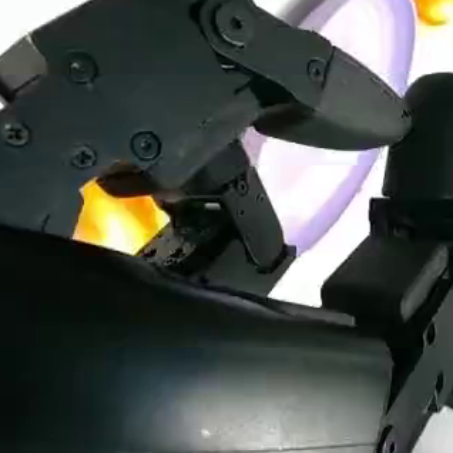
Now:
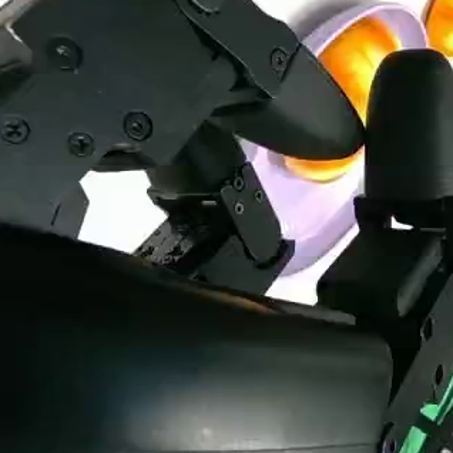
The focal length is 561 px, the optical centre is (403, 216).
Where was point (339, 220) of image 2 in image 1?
[338, 195]
